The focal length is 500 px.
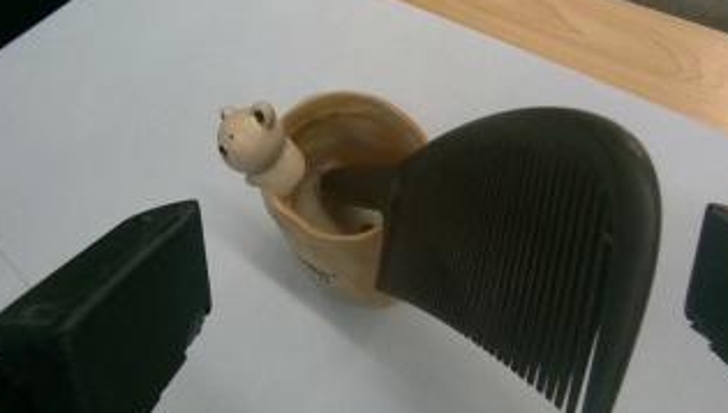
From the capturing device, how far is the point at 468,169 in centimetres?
12.3

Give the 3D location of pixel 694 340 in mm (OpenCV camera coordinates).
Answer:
(148, 60, 214)

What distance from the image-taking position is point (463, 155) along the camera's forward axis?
12.7 cm

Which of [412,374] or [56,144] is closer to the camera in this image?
[412,374]

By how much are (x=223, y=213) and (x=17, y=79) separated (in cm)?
23.5

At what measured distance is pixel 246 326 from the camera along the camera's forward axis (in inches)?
10.35

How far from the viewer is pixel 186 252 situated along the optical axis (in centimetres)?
8.8

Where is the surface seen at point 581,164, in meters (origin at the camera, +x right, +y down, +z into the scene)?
(0.037, -0.007, 0.084)

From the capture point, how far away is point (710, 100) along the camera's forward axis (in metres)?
0.297

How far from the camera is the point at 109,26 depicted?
1.365ft

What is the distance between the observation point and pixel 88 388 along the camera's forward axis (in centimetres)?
6.4

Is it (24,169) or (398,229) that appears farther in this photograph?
(24,169)

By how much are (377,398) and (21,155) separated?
0.980 ft

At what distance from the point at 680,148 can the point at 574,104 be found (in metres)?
0.063

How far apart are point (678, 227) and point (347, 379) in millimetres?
180

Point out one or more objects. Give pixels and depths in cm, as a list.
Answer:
- cup (343, 224): 26.6 cm
- bear-headed stick (253, 146): 19.3 cm
- dark wooden comb (535, 241): 9.2 cm

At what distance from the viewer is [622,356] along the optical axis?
70 mm

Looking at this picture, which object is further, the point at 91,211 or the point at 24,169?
the point at 24,169
